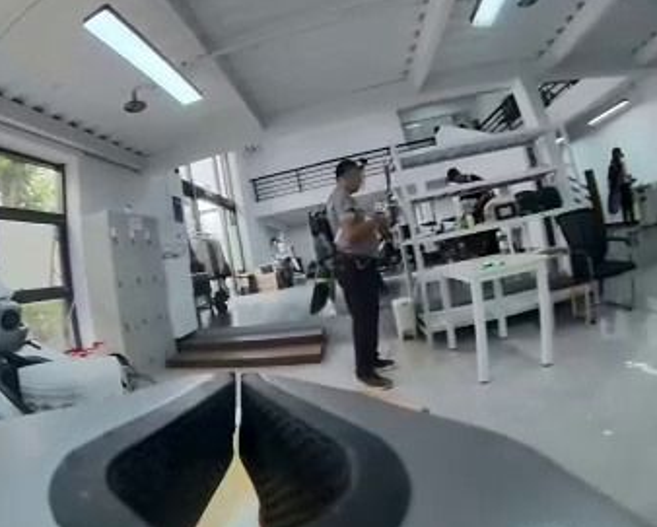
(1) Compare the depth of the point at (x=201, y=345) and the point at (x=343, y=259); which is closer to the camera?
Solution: point at (x=343, y=259)
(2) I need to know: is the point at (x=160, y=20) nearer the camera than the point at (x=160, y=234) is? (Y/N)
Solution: Y
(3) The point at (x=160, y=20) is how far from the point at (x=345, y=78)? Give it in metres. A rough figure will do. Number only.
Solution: 2.1
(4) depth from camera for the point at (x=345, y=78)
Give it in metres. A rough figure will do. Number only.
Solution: 3.1
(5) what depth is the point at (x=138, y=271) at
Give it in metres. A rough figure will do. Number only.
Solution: 2.8
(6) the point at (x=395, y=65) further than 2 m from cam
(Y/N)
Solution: Y
